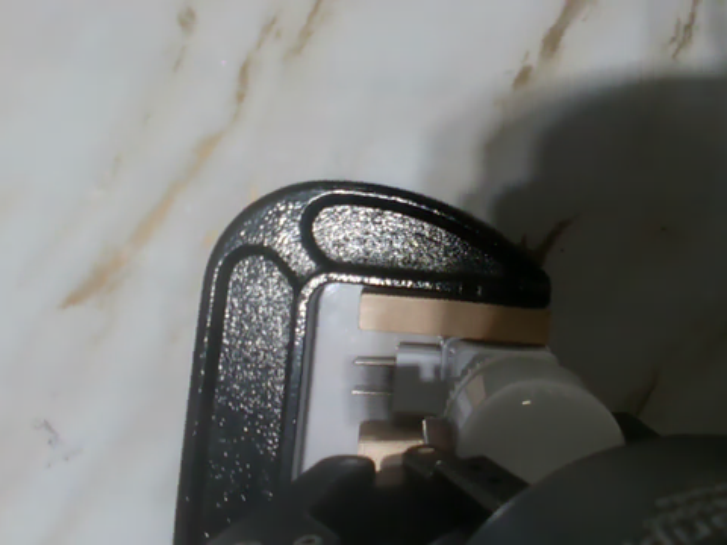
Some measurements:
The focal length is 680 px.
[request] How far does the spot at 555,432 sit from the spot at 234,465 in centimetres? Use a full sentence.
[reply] The segment joining the spot at 234,465 and the spot at 555,432 has a length of 14.9 centimetres.
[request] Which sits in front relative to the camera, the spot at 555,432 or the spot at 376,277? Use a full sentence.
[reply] Looking at the spot at 555,432 and the spot at 376,277, what sits nearer the lens is the spot at 555,432.
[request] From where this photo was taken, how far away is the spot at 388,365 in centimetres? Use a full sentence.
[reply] The image puts the spot at 388,365 at a depth of 29.2 centimetres.
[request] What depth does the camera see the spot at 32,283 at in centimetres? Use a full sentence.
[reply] The spot at 32,283 has a depth from the camera of 29.4 centimetres.
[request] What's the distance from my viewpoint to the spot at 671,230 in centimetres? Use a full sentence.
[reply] In camera coordinates, the spot at 671,230 has a depth of 28.9 centimetres.
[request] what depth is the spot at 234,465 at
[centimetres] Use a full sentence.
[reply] Seen from the camera, the spot at 234,465 lies at a depth of 28.4 centimetres.
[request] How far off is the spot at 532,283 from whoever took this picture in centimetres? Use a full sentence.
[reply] The distance from the camera to the spot at 532,283 is 27.3 centimetres.
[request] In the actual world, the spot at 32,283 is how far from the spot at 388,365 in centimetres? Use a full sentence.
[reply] The distance of the spot at 32,283 from the spot at 388,365 is about 15.1 centimetres.
